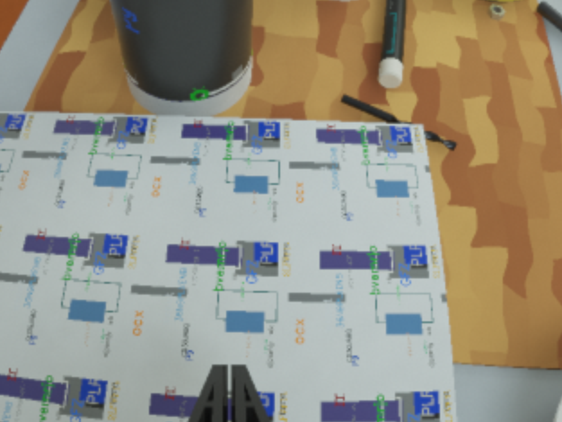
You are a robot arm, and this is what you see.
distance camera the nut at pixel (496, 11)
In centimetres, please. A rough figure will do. ~35 cm
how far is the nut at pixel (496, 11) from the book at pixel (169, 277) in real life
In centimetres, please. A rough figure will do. ~27 cm
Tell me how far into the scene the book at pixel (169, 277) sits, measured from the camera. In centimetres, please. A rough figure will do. ~24 cm
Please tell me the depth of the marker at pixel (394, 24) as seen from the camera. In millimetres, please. ~321 mm
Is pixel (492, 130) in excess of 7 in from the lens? yes
